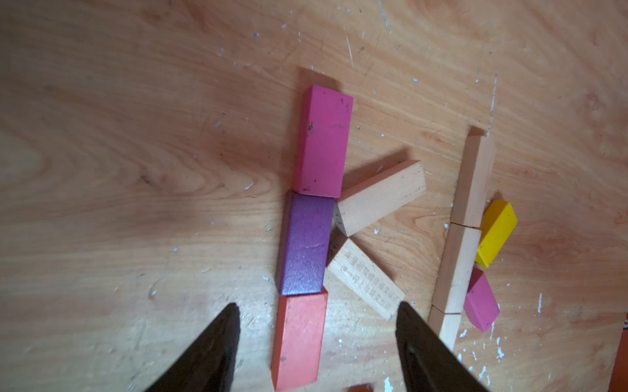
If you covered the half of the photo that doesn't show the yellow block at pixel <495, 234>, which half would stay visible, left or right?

right

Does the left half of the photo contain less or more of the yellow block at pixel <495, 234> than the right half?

less

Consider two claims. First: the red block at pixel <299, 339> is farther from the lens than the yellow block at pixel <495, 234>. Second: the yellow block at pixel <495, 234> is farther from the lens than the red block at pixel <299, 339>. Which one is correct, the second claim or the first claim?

the second claim

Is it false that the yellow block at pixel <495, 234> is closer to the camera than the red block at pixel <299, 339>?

yes

